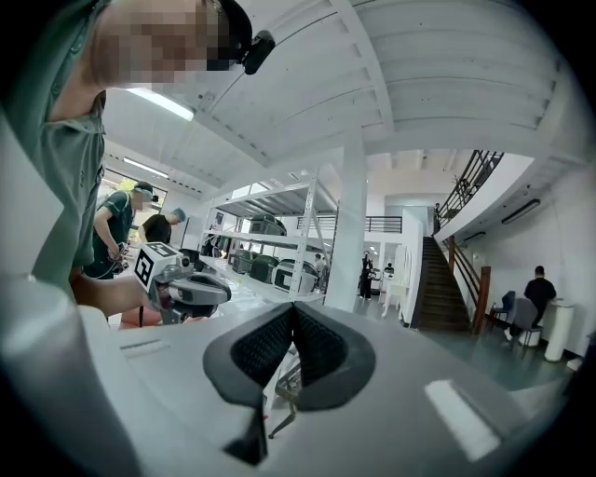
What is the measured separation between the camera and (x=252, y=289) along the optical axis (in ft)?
3.596

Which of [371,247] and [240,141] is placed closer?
[240,141]

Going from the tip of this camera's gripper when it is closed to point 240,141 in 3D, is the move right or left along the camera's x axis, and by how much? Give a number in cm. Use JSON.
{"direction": "left", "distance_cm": 85.9}

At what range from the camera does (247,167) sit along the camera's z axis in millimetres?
2698

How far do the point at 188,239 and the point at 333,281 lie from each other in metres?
5.007

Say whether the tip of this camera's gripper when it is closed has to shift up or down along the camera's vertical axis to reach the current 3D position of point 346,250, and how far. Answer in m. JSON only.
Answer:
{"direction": "down", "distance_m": 0.080}

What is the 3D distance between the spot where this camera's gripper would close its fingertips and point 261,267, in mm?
1302

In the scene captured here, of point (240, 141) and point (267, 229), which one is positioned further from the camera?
point (240, 141)

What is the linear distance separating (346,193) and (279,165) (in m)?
1.290

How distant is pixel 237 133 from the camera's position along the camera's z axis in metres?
1.771

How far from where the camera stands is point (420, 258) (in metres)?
2.224

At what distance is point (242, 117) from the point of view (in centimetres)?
147.6

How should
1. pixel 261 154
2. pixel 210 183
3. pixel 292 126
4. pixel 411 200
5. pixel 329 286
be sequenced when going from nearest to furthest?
pixel 329 286 → pixel 292 126 → pixel 261 154 → pixel 210 183 → pixel 411 200

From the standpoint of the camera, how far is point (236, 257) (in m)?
1.559

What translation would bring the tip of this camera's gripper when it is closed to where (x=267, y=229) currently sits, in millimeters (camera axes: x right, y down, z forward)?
(-281, -106, 1277)

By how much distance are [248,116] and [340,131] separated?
1206mm

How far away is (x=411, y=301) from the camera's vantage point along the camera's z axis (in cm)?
212.5

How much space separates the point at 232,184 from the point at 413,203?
902.8 cm

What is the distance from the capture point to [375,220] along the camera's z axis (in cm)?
668.6

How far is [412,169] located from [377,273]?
18.248 feet

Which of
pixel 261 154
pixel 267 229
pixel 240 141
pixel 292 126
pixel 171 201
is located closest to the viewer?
pixel 267 229

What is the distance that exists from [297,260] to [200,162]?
10.849 feet

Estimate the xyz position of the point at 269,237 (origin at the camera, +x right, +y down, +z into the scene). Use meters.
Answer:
(-0.217, 0.018, 1.116)

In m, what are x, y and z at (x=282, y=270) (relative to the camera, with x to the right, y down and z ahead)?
(-0.118, 0.300, 1.155)

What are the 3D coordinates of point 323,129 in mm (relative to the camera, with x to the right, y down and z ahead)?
(345, -1343, 1542)

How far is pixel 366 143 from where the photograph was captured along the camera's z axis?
4.394 ft

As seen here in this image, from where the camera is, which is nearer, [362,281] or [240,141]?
[240,141]
